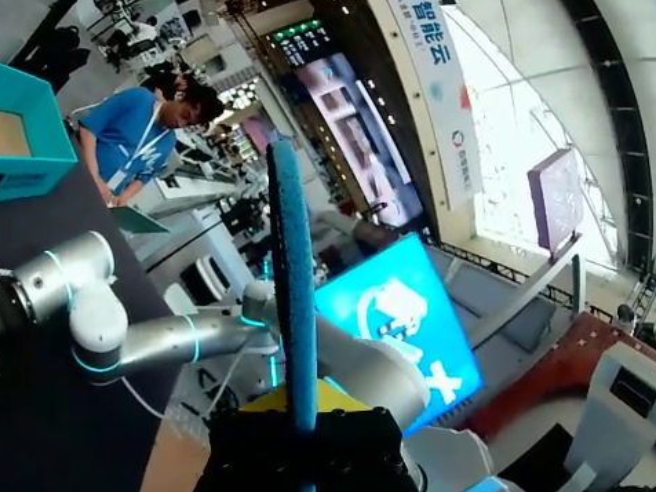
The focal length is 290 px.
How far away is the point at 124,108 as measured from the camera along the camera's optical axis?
0.972 metres

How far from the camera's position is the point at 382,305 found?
146.3cm

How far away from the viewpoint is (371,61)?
653.2cm

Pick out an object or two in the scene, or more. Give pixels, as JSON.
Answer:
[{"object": "blue insole", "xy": [291, 277]}]

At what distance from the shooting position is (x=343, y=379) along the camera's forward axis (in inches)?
12.10

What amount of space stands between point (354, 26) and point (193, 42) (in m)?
4.280

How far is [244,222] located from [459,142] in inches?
233.18

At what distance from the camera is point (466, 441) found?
39.8cm

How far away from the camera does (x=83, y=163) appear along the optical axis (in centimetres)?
71.4

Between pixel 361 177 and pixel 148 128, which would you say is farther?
pixel 361 177

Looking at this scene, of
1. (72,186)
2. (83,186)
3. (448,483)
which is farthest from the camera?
(83,186)

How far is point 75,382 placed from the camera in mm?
349

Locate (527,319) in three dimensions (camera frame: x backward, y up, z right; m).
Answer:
(-2.349, -0.675, 2.003)

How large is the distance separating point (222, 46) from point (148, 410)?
844.7 cm

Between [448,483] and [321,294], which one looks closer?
[448,483]

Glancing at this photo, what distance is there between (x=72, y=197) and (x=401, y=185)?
7.372 meters

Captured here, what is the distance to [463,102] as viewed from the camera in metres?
6.536

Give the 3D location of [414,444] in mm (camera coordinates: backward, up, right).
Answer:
(-450, -377, 174)
